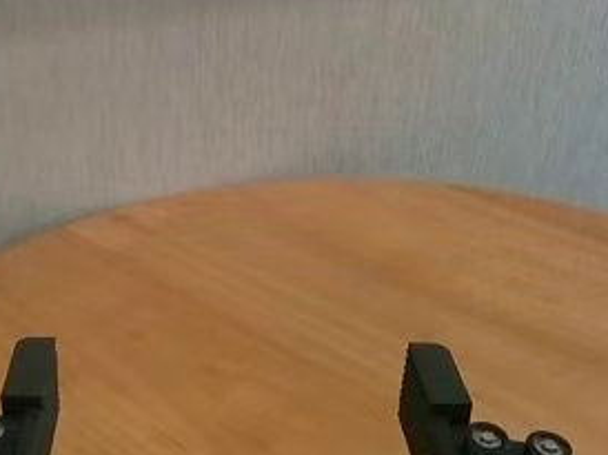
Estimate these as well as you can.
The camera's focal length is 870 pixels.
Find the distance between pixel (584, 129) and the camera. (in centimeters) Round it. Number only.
69
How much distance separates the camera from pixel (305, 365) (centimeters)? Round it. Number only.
43
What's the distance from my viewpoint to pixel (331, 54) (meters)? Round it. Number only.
0.55
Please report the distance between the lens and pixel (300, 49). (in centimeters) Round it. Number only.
54
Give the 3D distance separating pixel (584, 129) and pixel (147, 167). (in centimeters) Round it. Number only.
34
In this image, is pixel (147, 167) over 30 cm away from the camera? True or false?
True.
